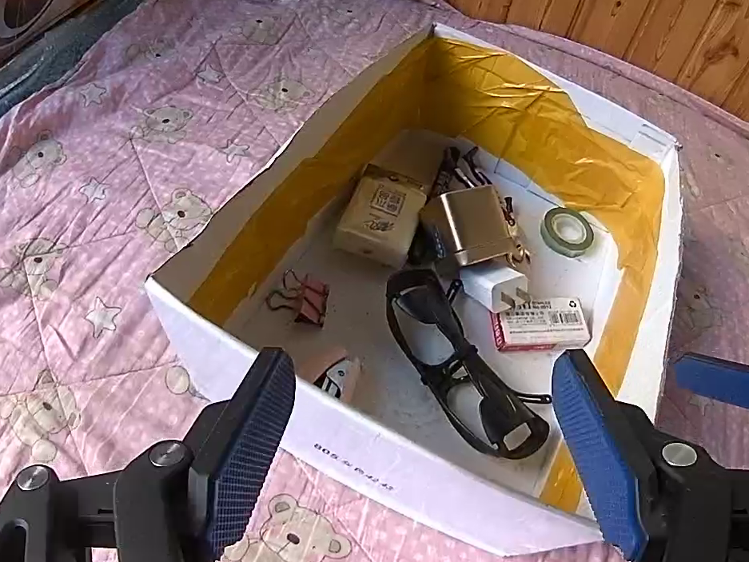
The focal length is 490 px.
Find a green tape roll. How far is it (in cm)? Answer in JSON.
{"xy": [569, 230], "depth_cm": 41.7}
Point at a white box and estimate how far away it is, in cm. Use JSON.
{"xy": [408, 474], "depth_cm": 18.8}
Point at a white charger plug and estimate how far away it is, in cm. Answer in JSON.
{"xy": [496, 288], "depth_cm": 32.5}
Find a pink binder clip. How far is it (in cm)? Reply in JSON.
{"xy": [304, 300], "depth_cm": 31.4}
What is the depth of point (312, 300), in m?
0.318
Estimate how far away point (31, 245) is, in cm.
29.6
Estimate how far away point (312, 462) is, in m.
0.252
